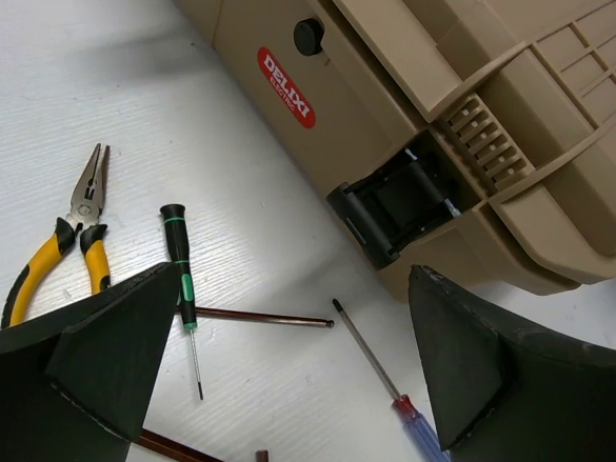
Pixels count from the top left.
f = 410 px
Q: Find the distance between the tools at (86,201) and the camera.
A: 30.7 centimeters
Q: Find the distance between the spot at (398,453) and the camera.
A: 33.5 centimeters
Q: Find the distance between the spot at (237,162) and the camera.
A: 37.4 centimeters
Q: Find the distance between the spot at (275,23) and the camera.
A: 29.5 centimeters
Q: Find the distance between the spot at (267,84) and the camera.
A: 34.9 centimeters
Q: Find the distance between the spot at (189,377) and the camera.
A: 30.0 centimeters
